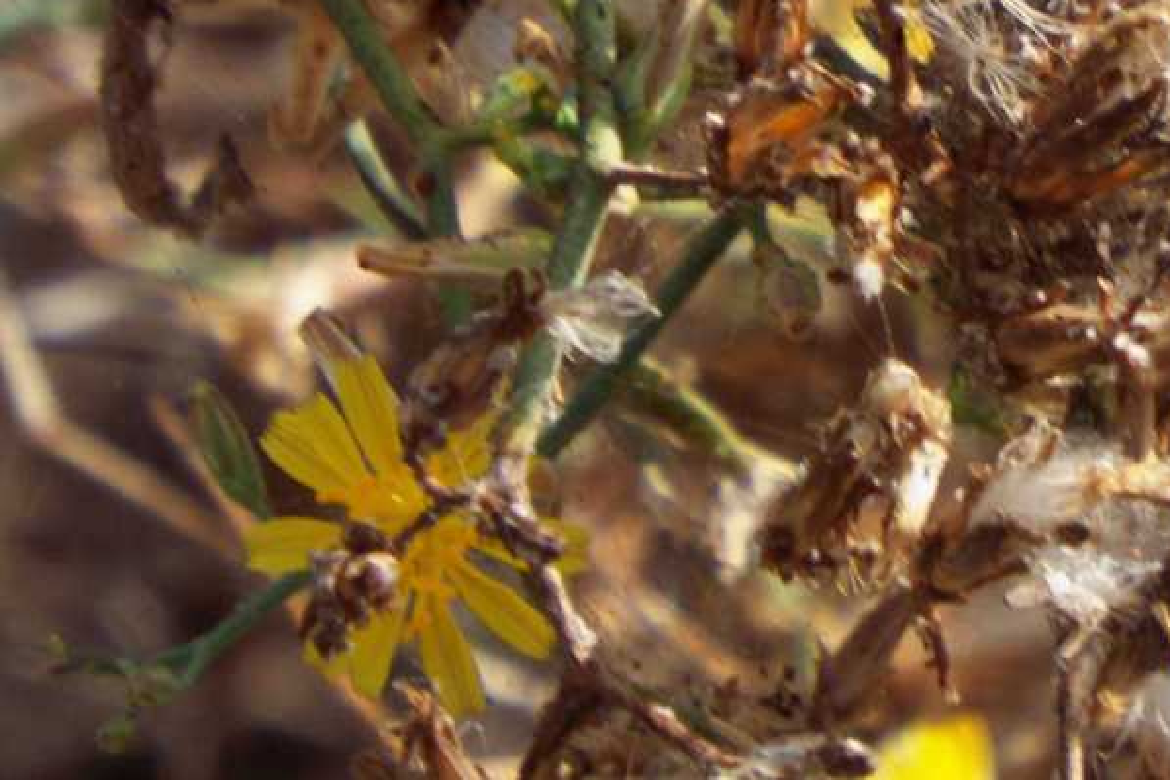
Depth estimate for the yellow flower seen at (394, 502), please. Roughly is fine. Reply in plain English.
From the lens, the yellow flower seen at (394, 502) is about 224 millimetres away.
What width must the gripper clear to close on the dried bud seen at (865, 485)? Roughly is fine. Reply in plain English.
The real width of the dried bud seen at (865, 485) is roughly 7 millimetres.
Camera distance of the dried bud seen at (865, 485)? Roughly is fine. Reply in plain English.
The depth of the dried bud seen at (865, 485) is 218 millimetres.
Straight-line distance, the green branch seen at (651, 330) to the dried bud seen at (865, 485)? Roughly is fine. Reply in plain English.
Between the green branch seen at (651, 330) and the dried bud seen at (865, 485), the distance is 20 millimetres.
